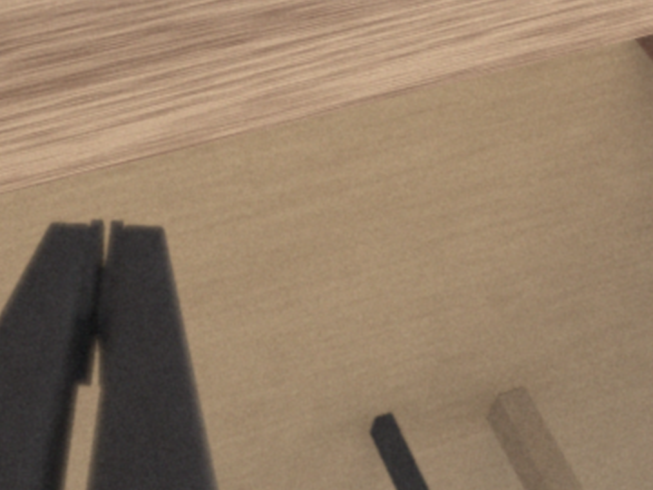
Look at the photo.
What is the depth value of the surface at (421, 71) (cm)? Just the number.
42
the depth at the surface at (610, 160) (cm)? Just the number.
207
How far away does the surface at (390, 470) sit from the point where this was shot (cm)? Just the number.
258
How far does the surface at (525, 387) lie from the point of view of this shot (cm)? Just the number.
279
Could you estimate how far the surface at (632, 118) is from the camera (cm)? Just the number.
198
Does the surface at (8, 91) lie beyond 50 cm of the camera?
no
